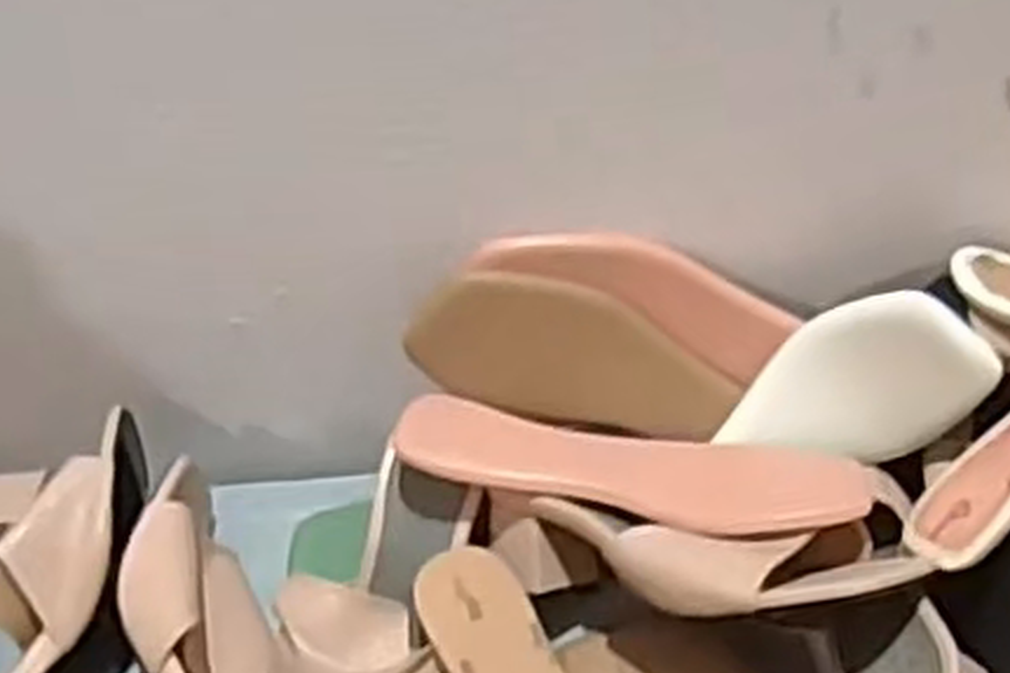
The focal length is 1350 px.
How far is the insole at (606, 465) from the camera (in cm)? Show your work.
Opposite edges: (391, 437), (871, 510)
Real size ≈ 25.2 cm
Size in pixels = sqrt((871 - 391)^2 + (510 - 437)^2) = 486 px
Depth = focal length * real size / size in pixels = 1350 * 25.2 / 486 = 70.0 cm
